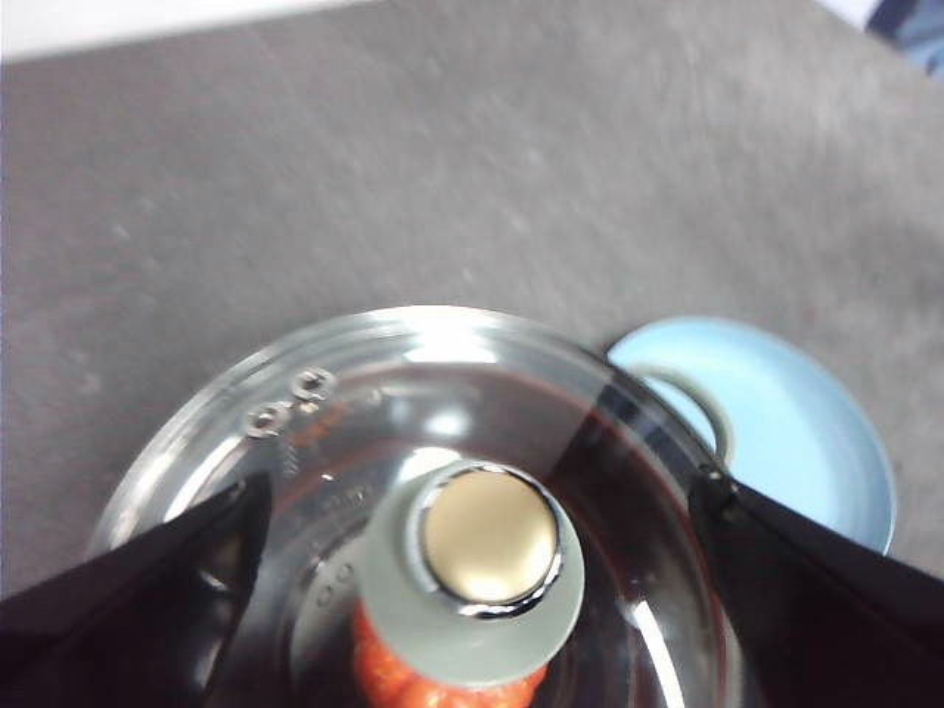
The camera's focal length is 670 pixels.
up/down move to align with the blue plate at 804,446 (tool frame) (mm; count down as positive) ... 144
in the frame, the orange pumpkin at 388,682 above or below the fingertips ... below
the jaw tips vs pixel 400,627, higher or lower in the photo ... higher
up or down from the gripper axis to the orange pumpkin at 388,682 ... down
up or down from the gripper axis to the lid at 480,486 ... down
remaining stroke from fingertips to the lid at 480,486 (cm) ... 5.4
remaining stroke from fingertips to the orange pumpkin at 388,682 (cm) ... 4.6
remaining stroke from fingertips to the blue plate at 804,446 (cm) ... 28.7
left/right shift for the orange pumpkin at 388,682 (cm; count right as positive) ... -2.9
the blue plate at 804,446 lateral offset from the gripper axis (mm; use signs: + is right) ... 216
